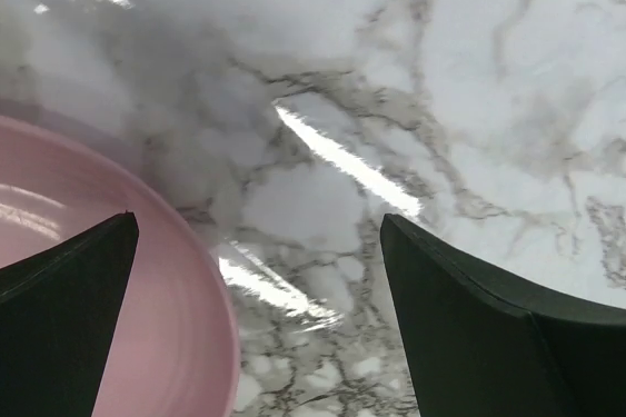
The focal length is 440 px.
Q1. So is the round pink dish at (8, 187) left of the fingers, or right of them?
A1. left

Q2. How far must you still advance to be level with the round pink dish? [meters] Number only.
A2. 0.010

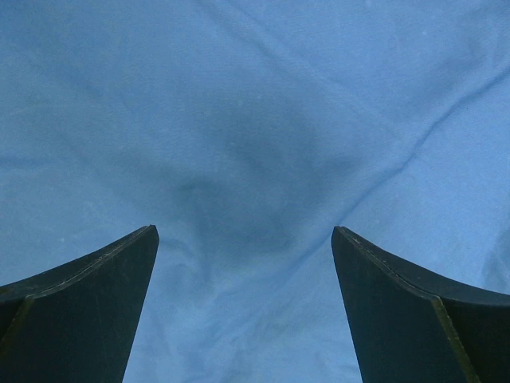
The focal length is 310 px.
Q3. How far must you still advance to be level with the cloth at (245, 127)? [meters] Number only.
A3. 0.073

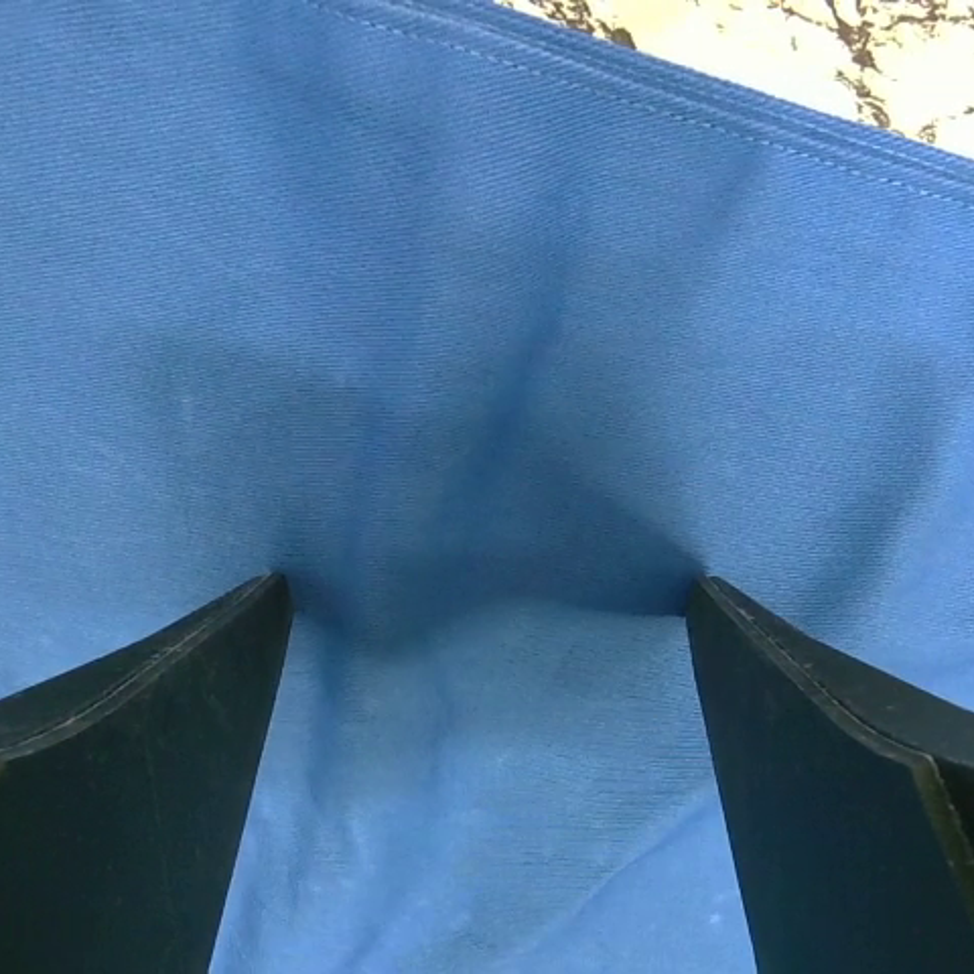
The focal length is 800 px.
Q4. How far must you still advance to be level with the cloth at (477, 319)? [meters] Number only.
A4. 0.022

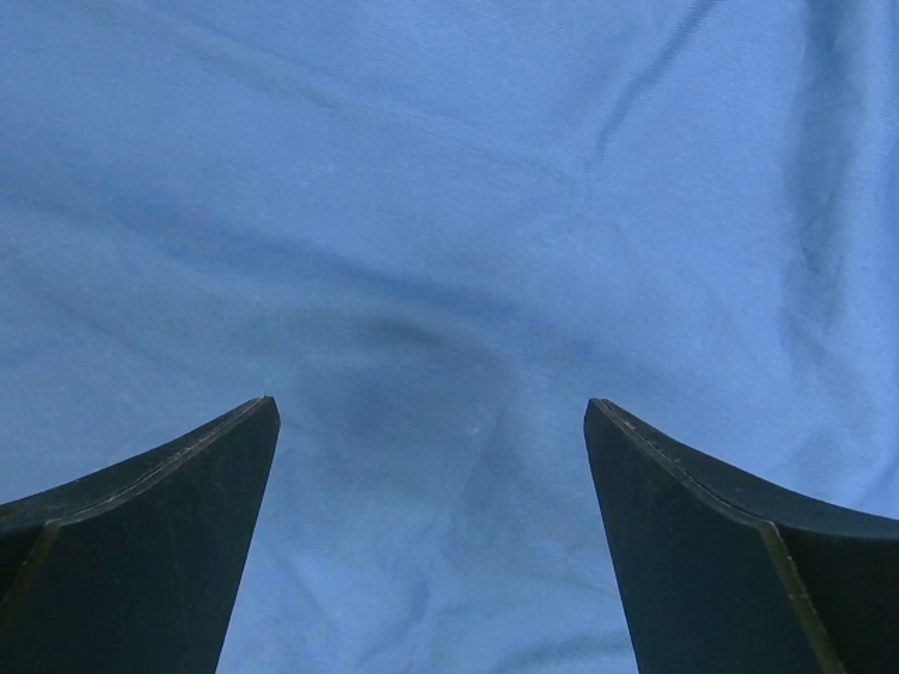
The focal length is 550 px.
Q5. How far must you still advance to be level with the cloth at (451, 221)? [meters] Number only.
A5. 0.092

